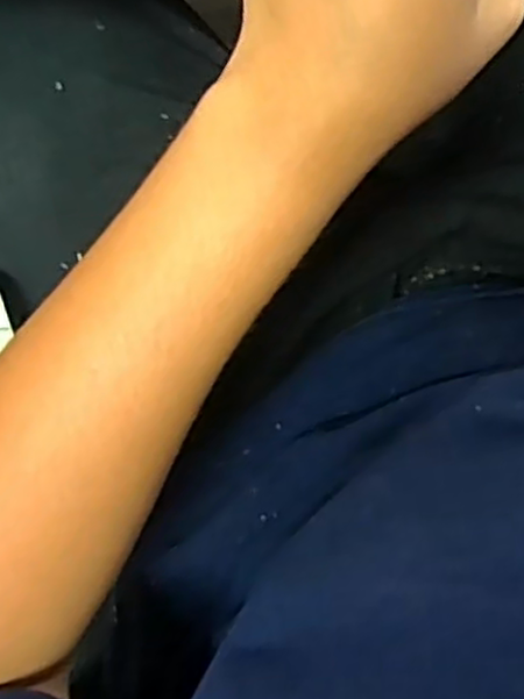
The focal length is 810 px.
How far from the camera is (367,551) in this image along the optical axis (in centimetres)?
30.9

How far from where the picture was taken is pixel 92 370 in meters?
0.26

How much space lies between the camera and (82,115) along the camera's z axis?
415 millimetres

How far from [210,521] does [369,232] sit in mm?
163

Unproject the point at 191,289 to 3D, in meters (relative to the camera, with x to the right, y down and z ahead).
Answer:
(-0.021, -0.019, 0.244)

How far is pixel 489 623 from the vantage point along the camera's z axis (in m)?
0.26

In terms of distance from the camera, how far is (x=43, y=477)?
10.35 inches

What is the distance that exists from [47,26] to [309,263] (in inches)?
7.54

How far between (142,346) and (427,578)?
4.95 inches

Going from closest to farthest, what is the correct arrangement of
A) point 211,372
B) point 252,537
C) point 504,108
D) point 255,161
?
point 255,161 < point 211,372 < point 252,537 < point 504,108

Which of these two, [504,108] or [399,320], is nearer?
[399,320]

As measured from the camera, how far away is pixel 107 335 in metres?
0.25

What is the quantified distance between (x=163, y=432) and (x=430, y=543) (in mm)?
104

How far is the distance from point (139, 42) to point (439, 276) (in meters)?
0.22

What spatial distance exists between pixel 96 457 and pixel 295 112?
4.82 inches

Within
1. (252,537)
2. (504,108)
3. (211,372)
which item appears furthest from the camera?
(504,108)

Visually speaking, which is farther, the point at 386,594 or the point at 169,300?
the point at 386,594

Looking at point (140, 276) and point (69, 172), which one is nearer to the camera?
point (140, 276)

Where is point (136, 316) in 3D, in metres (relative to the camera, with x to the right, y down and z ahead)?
(-0.038, -0.010, 0.250)

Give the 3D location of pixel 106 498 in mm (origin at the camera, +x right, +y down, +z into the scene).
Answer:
(-49, 46, 269)

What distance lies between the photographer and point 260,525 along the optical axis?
1.262 ft

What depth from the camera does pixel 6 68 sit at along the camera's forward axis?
1.391 feet

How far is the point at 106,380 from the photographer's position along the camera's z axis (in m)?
0.26
